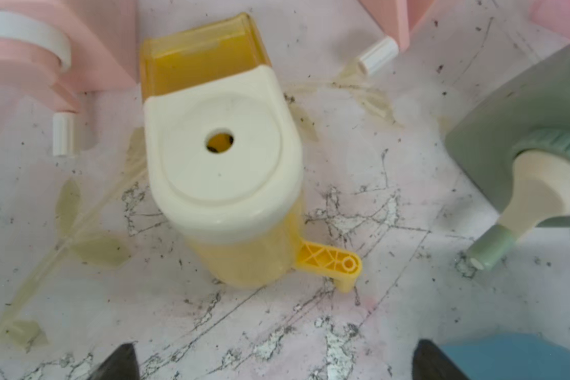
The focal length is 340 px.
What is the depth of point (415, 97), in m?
0.190
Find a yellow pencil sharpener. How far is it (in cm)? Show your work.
Position in the image: (223, 138)
Opposite edges: (158, 206), (300, 142)
Span in pixels = √((300 − 158)² + (206 − 142)²) = 156 px
Actual span ≈ 4.5 cm
Depth = focal length × actual span / span in pixels = 340 × 4.5 / 156 = 9.8 cm
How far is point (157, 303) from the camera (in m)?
0.170
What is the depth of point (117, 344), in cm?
16.7
